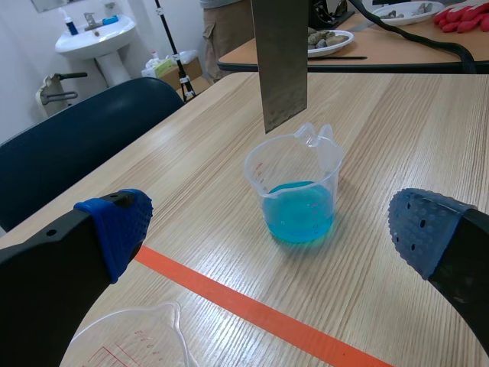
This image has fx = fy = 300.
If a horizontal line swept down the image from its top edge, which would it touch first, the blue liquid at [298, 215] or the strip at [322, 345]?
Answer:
the blue liquid
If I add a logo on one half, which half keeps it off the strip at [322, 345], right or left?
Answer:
left
